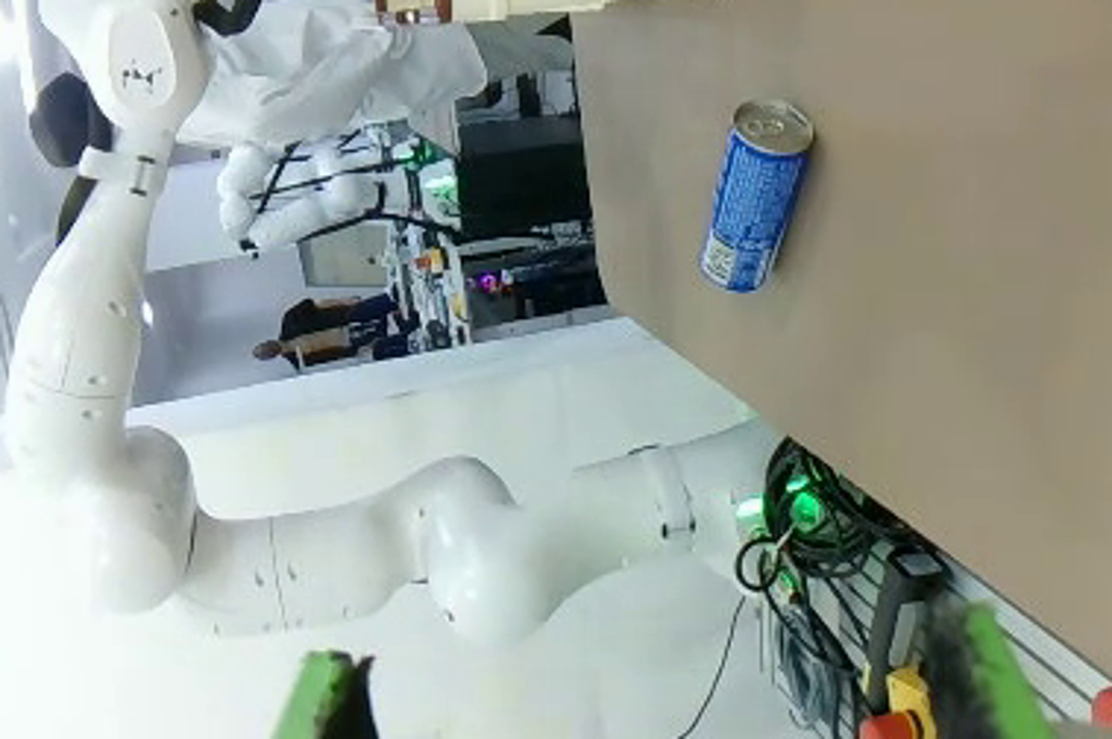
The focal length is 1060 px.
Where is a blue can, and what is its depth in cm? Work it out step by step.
Pixel: (758, 197)
Edges: (728, 287), (782, 104)
Size in pixels = sqrt((782 - 728)^2 + (287 - 104)^2) = 191 px
Physical size ≈ 13.0 cm
Distance from the camera = focal length * physical size / size in pixels = 1060 * 13.0 / 191 = 72.1 cm
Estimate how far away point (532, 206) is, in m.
3.246
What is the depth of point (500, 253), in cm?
378.3
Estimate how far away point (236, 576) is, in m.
0.901
